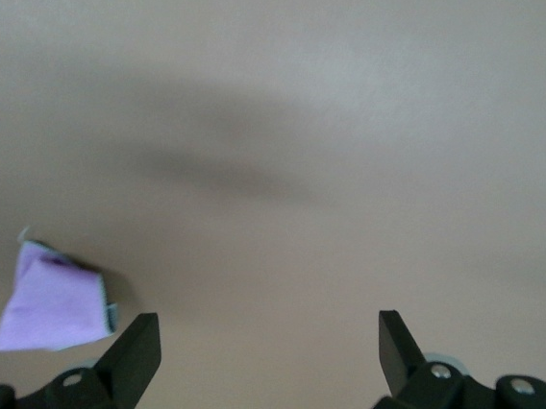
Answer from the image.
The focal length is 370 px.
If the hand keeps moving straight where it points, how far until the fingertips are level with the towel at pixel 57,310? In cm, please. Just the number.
27.1
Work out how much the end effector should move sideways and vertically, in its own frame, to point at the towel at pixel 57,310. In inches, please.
10.8 left and 5.1 down
